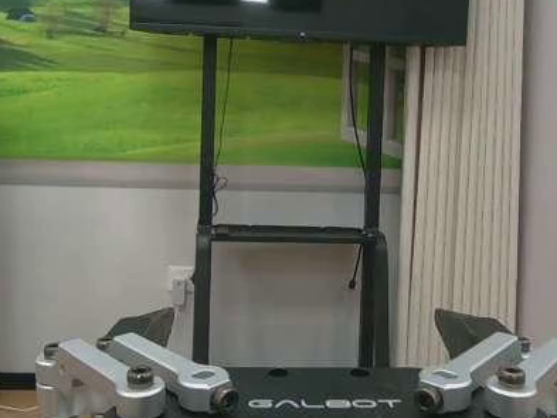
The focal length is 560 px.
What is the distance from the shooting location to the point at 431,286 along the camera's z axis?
1.734 metres

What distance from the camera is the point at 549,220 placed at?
161.4 cm

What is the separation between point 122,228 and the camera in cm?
182.5

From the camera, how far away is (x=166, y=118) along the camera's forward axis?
1790 millimetres

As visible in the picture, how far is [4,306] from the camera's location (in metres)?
1.836

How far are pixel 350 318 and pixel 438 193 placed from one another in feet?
1.703

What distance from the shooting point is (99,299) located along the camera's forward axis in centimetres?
184.8

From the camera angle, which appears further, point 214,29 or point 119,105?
point 119,105

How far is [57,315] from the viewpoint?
6.062ft

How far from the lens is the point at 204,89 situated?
1.652 m

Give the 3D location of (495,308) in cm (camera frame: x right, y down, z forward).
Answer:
(68.1, 31.0, 174.0)

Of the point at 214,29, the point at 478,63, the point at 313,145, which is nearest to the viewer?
the point at 214,29

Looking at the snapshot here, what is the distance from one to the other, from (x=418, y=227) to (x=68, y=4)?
51.58 inches

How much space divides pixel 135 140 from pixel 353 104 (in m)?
0.722

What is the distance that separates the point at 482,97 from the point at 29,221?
58.88 inches

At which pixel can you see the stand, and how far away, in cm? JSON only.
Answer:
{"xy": [291, 233], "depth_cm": 160.8}

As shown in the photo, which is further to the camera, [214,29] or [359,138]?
[359,138]

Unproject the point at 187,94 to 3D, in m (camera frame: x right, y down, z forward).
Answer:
(-0.293, -0.373, 1.785)
